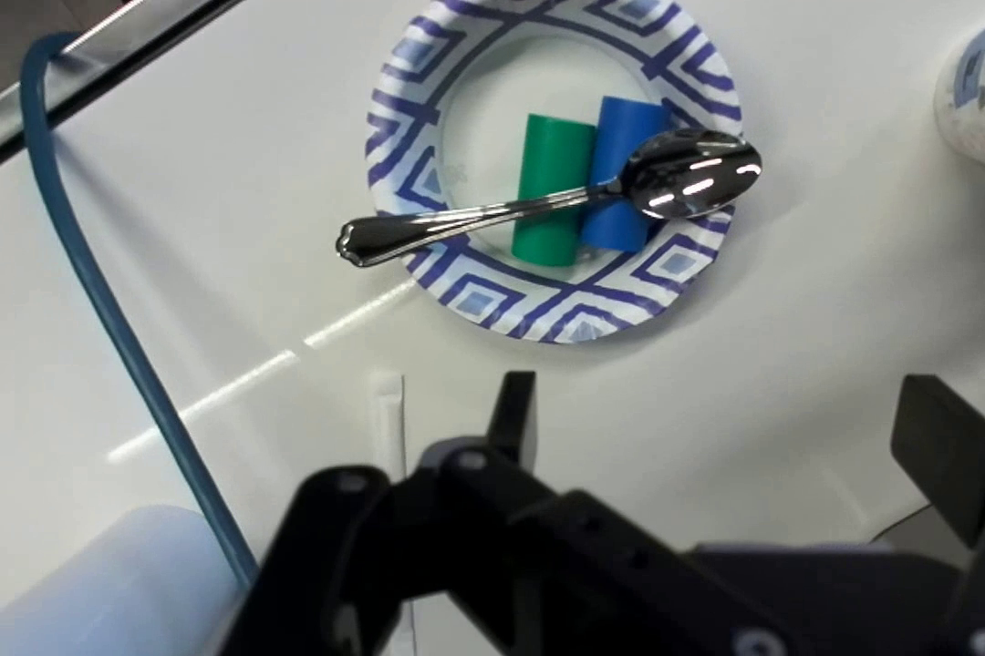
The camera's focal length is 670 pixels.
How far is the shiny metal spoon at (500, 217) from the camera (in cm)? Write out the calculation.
Real size ≈ 16.9 cm
Opposite edges: (340, 255), (760, 156)
Apparent size = √((760 − 340)² + (255 − 156)²) = 432 px
Distance = focal length × real size / apparent size = 670 × 16.9 / 432 = 26.2 cm
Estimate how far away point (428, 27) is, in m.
0.25
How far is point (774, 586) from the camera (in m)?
0.09
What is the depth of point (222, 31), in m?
0.28
